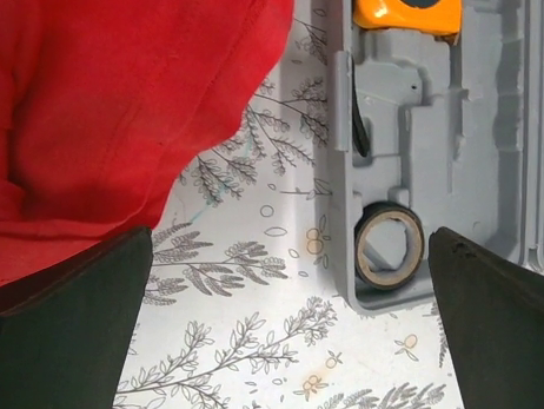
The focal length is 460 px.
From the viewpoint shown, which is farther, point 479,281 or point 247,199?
point 247,199

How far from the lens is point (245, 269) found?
0.218 meters

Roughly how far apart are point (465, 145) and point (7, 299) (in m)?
0.228

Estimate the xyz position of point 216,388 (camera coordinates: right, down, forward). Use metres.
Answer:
(-0.026, 0.086, 0.220)

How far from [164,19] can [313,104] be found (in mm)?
87

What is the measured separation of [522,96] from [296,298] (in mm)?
166

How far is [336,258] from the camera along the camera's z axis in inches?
8.67

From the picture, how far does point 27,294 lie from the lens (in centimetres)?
9.4

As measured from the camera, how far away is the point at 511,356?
0.307 ft

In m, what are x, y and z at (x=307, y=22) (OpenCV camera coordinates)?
(0.017, -0.086, 0.213)

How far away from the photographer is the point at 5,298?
92 mm

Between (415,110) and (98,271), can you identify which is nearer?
(98,271)

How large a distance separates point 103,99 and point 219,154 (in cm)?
6.3

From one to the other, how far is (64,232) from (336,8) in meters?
0.143

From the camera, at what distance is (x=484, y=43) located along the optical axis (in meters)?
0.241

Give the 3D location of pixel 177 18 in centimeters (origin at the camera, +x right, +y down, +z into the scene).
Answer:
(-3.2, -6.4, 15.5)

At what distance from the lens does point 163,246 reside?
20.2 cm

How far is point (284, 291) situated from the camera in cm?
22.7

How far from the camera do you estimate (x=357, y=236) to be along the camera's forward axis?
0.216m

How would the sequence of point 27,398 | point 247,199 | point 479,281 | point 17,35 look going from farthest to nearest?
1. point 247,199
2. point 17,35
3. point 479,281
4. point 27,398

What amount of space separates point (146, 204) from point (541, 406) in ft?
0.504

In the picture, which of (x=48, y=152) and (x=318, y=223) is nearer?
(x=48, y=152)

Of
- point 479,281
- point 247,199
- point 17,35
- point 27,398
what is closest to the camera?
point 27,398
